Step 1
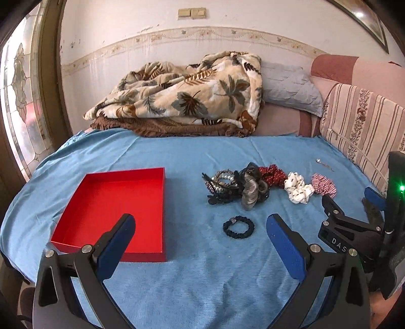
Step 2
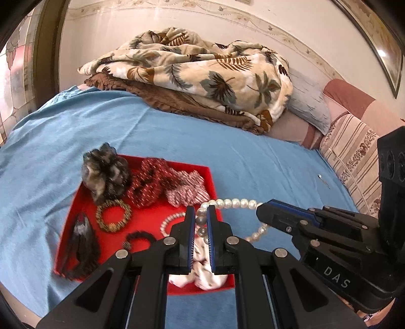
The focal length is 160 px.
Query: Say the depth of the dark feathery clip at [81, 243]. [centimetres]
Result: 13.5 cm
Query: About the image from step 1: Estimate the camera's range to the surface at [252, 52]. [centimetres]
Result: 69.8 cm
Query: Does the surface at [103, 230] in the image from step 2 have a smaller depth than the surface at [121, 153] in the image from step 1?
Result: Yes
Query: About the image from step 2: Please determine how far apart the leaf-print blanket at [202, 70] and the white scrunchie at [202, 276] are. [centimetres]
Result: 57.1 cm
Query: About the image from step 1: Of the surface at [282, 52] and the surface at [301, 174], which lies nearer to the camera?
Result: The surface at [301, 174]
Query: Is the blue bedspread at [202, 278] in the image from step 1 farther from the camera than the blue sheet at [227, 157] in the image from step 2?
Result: No
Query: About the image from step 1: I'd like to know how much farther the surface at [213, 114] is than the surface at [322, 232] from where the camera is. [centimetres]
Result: 48.0 cm
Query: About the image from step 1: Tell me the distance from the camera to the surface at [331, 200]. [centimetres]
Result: 14.3 cm
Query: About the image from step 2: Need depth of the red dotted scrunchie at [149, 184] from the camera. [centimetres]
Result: 23.9 cm
